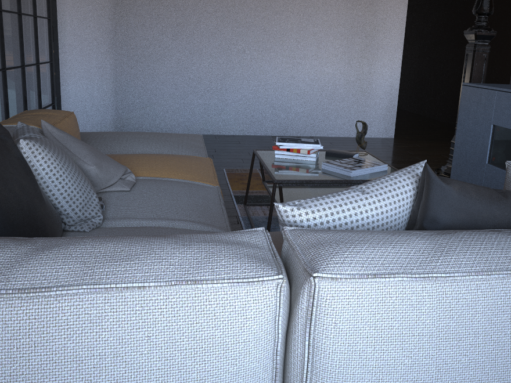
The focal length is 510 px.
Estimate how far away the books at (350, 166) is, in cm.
287.4
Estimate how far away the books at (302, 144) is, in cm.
312.7
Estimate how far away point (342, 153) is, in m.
3.199
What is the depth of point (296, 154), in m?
3.127
